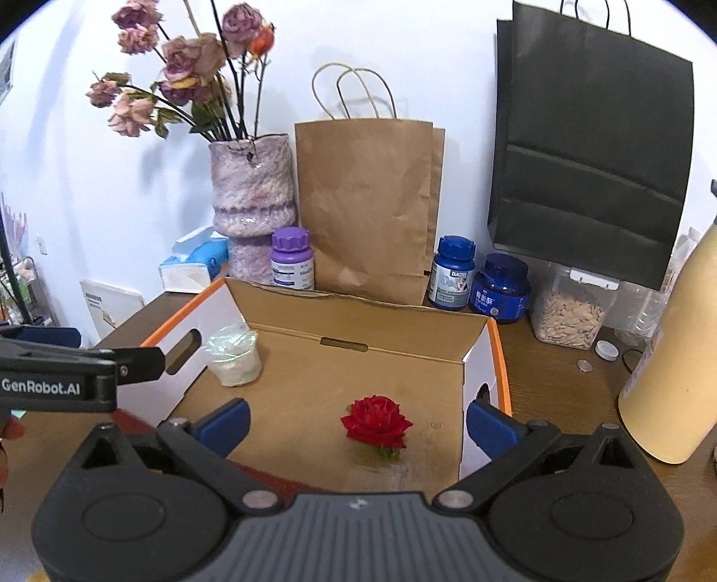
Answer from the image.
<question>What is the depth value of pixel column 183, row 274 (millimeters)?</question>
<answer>I'd say 481 mm.</answer>
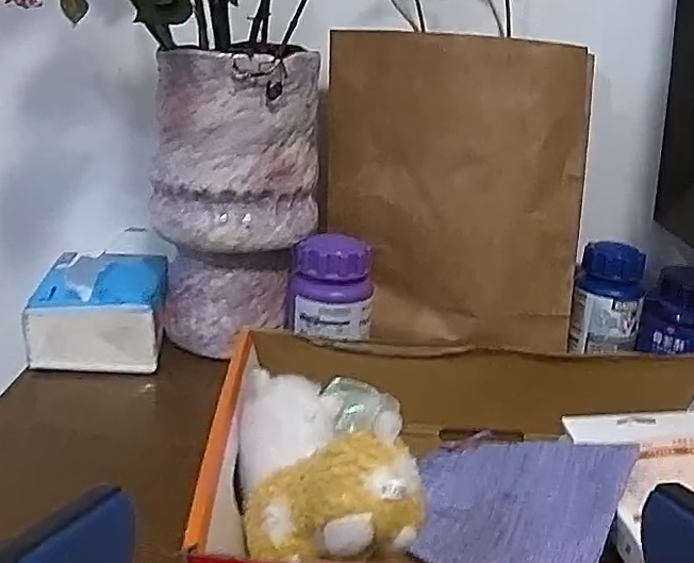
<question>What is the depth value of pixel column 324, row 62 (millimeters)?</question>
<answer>I'd say 644 mm.</answer>
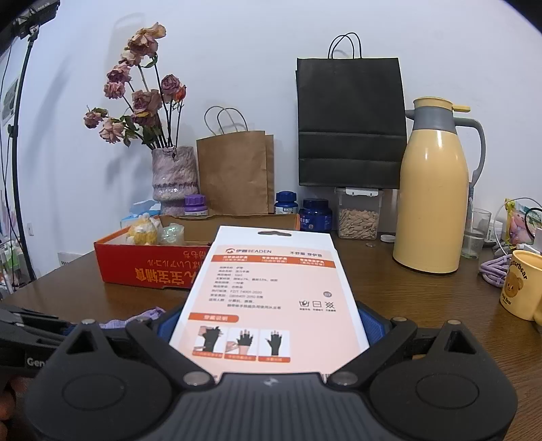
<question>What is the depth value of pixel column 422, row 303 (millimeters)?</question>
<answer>I'd say 291 mm.</answer>
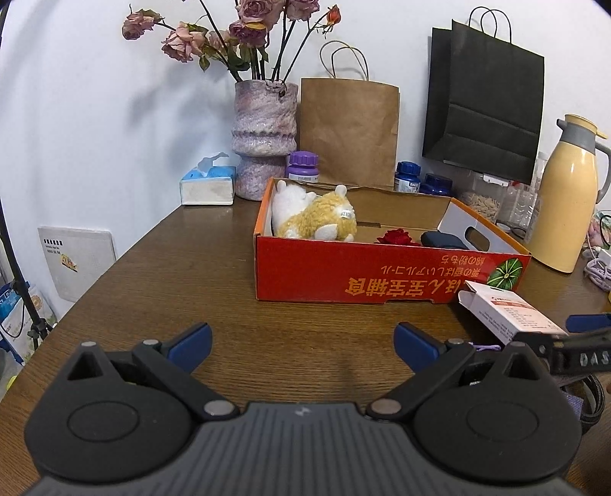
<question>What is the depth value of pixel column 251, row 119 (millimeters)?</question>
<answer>I'd say 467 mm.</answer>
